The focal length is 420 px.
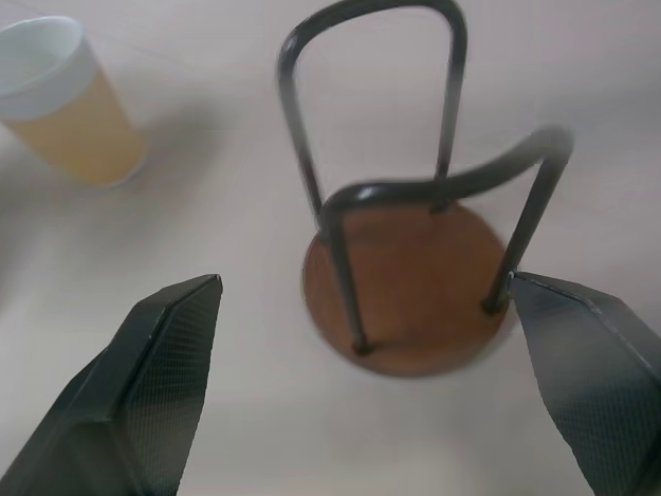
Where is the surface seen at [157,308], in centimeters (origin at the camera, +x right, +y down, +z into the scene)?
(-3.1, 1.1, 7.3)

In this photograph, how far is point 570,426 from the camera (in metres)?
0.077

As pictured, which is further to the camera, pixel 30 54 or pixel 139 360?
pixel 30 54

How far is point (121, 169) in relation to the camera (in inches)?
11.08

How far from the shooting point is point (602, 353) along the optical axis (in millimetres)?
70

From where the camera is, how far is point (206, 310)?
3.58 inches

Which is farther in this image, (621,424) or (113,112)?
(113,112)

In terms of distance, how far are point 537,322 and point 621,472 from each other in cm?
3.1

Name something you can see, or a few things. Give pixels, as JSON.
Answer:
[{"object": "holder", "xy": [416, 281]}]

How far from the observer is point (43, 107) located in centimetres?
23.3

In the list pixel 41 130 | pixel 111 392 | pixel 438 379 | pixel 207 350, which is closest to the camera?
pixel 111 392

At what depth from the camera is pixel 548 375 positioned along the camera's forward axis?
0.085 metres

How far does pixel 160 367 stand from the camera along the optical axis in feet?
0.218

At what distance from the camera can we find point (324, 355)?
197 millimetres

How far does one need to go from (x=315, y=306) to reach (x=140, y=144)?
18.1 cm

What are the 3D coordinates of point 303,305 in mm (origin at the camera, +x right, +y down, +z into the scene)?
(-14, 29, 211)

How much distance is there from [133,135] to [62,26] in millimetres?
72
